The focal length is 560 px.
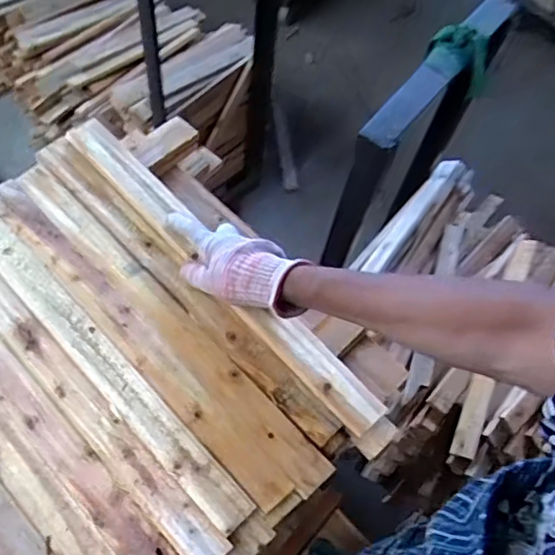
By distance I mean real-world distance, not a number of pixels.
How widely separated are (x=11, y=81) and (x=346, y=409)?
6.698 feet

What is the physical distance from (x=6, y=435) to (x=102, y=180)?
0.318 metres

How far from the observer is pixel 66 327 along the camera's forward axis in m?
0.576

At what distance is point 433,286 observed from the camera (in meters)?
0.491

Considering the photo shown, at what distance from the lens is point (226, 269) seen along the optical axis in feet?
1.811

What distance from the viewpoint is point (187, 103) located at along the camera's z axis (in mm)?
1742

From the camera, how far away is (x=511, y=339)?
17.72 inches

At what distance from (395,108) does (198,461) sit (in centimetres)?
66.8

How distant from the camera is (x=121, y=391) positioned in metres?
0.549

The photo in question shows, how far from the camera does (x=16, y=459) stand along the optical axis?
503 mm

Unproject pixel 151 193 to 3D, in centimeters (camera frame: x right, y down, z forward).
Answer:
(-15.0, -9.5, 65.6)

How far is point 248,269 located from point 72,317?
0.202 meters

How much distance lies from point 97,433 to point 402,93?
715 mm

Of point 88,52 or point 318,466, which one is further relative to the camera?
point 88,52

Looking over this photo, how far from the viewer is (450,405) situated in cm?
116.2

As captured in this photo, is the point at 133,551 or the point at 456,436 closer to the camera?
the point at 133,551

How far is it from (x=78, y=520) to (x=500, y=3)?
1212 millimetres

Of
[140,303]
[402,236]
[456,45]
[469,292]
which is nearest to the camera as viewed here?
[469,292]

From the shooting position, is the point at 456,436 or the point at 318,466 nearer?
the point at 318,466

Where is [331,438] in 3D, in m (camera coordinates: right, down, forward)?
(0.053, 0.165, 0.563)

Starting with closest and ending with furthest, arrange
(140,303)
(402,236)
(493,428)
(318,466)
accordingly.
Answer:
1. (318,466)
2. (140,303)
3. (493,428)
4. (402,236)

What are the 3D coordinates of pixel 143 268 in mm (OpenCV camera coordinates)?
(-153, -8, 623)

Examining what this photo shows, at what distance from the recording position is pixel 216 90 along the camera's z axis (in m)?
1.765
